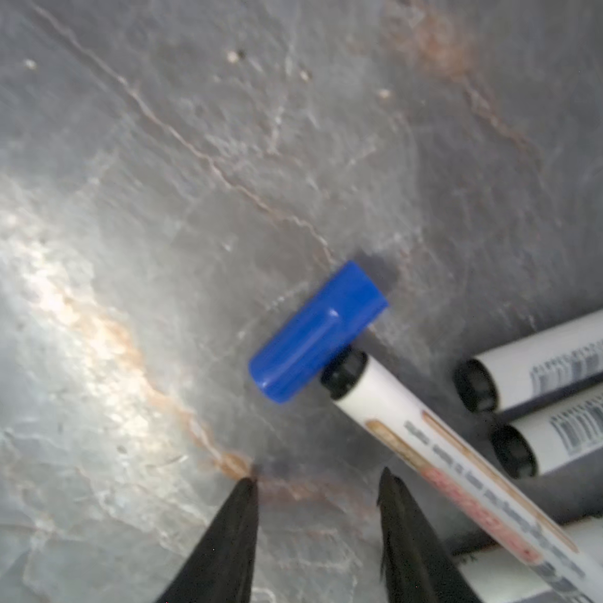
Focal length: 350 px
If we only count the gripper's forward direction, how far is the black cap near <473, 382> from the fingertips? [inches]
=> 0.4 inches.
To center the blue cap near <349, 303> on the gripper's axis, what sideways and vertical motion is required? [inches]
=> Go 0.3 inches to the right and 2.0 inches up.
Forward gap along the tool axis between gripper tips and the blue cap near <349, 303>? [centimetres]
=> 1.0 centimetres.
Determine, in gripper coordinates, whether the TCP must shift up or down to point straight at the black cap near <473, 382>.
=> Go up.
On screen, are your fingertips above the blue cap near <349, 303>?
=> No.
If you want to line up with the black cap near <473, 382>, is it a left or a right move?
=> Right for the black cap near <473, 382>.
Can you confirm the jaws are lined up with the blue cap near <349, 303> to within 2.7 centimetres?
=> no
